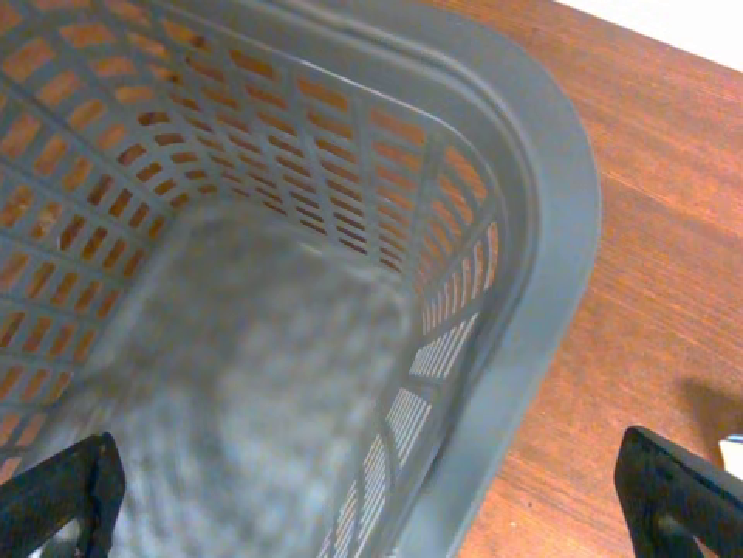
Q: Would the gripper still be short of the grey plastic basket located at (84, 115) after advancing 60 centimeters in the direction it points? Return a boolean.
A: False
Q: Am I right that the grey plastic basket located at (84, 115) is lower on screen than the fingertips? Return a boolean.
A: False
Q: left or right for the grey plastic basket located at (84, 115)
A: left
